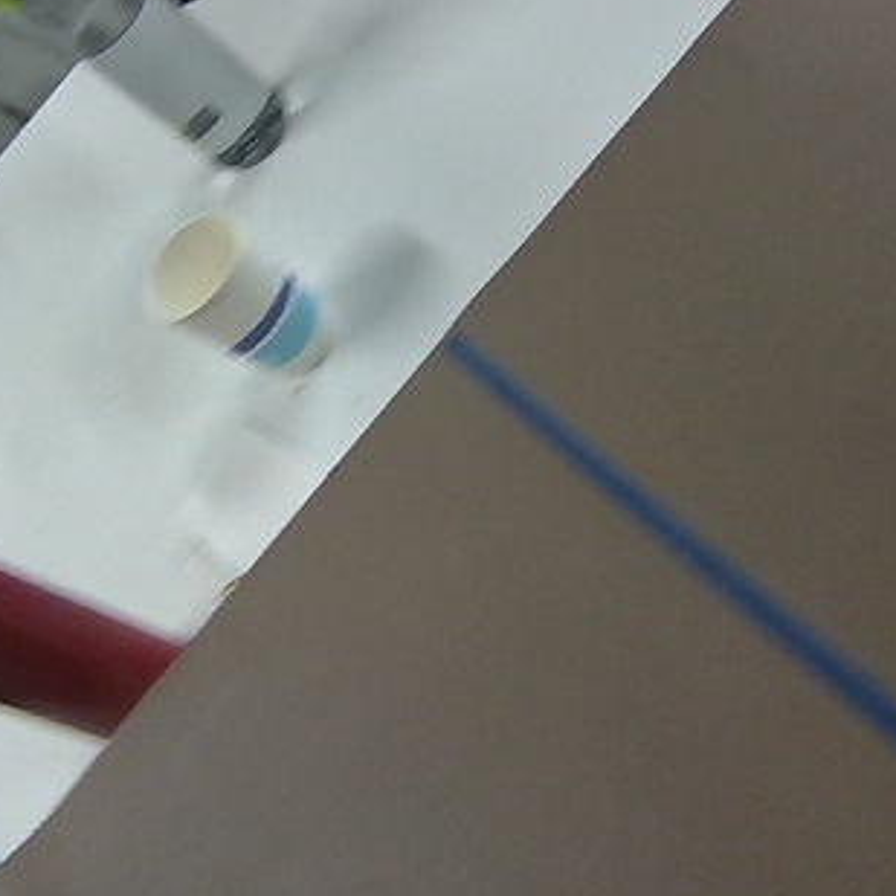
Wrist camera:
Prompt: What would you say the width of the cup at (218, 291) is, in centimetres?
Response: 6 centimetres.

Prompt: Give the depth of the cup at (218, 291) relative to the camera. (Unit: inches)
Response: 29 inches.

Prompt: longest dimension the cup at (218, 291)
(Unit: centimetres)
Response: 12 centimetres.

